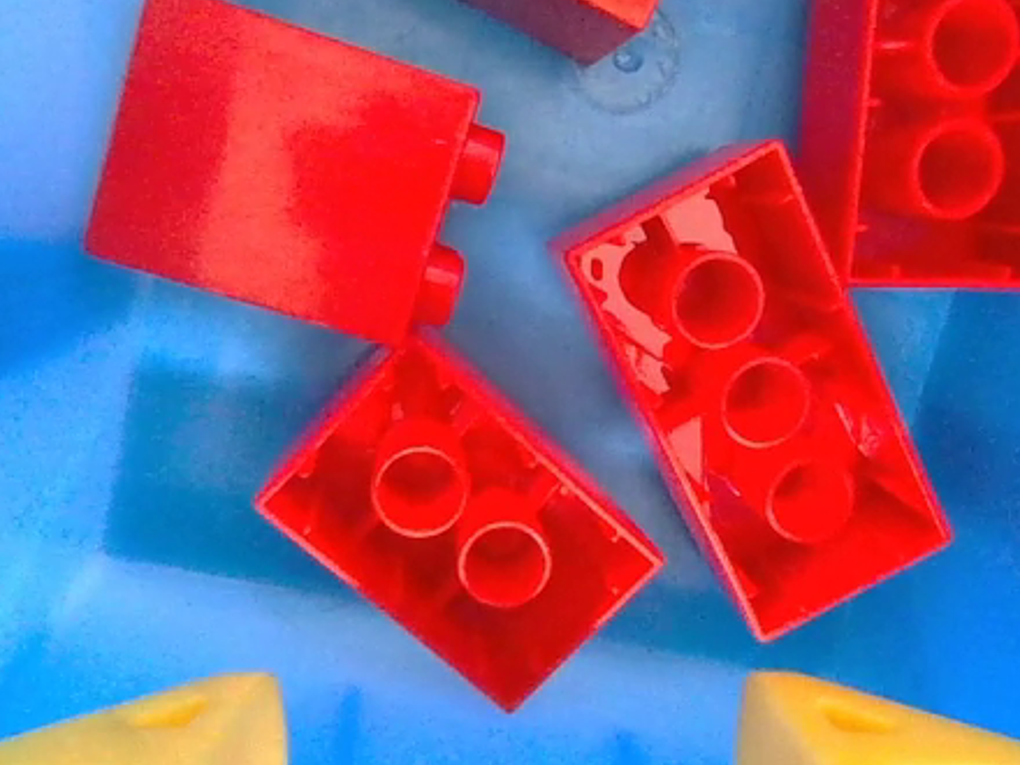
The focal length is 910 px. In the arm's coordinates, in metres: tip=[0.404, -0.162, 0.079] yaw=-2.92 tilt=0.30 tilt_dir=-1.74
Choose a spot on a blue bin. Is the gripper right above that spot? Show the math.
Blue bin: at (15, 439)
Spot straight below the gripper: (481, 593)
Gap right in the image ≈ -0.053 m
Gap up in the image ≈ 0.027 m
Image right, in the arm's axes = (cos(yaw), sin(yaw)) = (cos(-2.92), sin(-2.92)) = (-0.976, -0.220)
Image up, in the arm's axes = (-sin(yaw), cos(yaw)) = (0.220, -0.976)
Move = gap right × image right + gap up × image up = -0.053 × (-0.976, -0.220) + 0.027 × (0.220, -0.976) = (0.058, -0.015) m
Goal = tip + move = (0.404, -0.162) + (0.058, -0.015) = (0.462, -0.177) m
Length of the move = √(0.058² + (-0.015)²) = 0.060 m
Lined up (within 0.02 m)? 0.060 ≥ 0.02, so no
